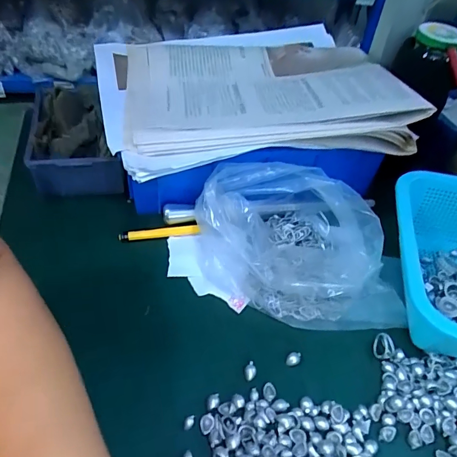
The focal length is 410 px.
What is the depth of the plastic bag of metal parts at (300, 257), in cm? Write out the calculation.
Endpoints: (197, 246), (383, 246)
Physical size ~ 16.9 cm
Size in pixels = 383 - 197 = 186 px
Distance = focal length * physical size / size in pixels = 410 * 16.9 / 186 = 37.3 cm
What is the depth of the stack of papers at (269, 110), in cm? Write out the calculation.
Endpoints: (107, 142), (435, 108)
Physical size ~ 34.8 cm
Size in pixels = sqrt((435 - 107)**2 + (142 - 108)**2) = 330 px
Distance = focal length * physical size / size in pixels = 410 * 34.8 / 330 = 43.2 cm
